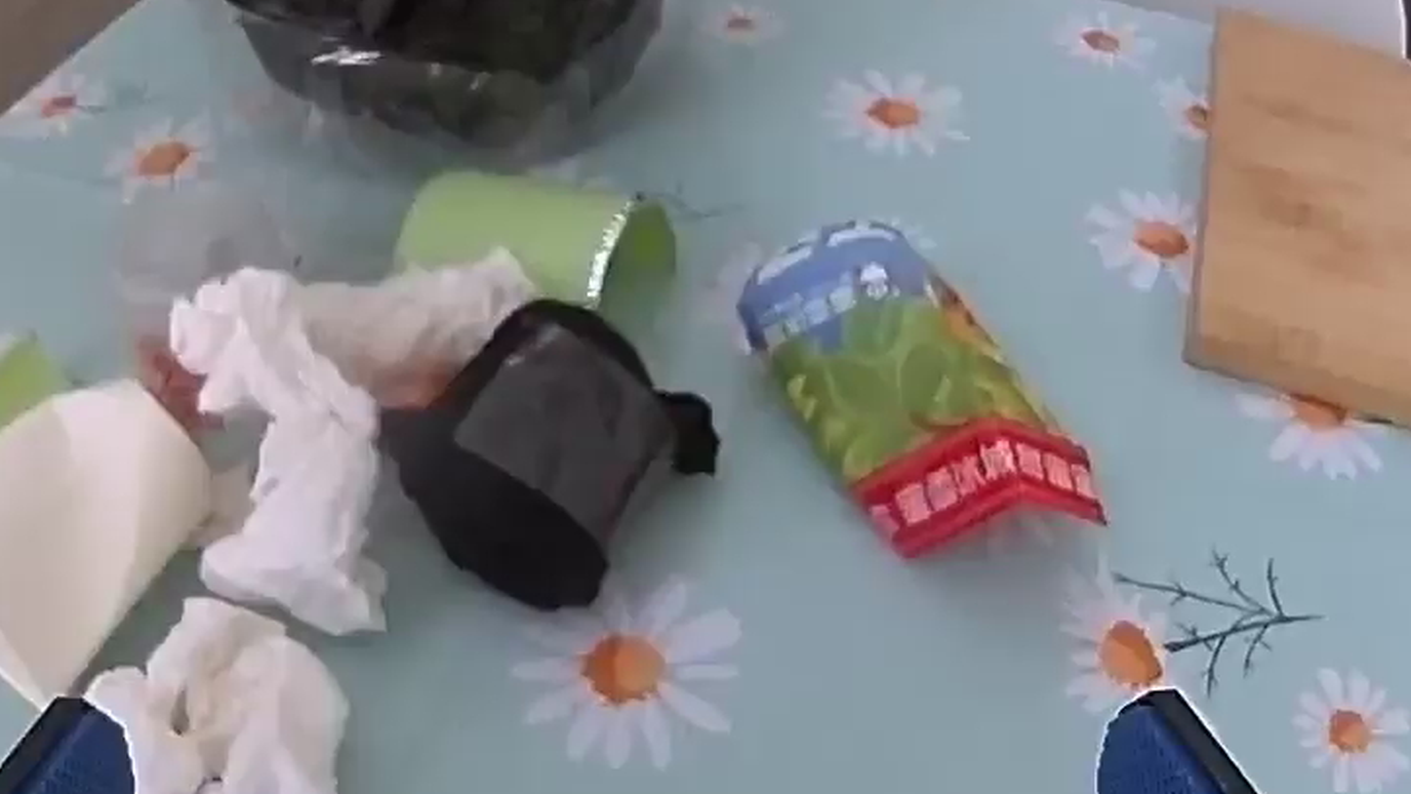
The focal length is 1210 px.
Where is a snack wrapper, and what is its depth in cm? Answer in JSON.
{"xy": [912, 400], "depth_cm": 34.7}
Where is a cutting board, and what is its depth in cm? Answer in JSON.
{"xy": [1388, 215], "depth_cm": 41.6}
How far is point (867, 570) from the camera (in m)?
0.353
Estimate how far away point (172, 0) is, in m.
0.660
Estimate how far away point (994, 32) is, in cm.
55.6
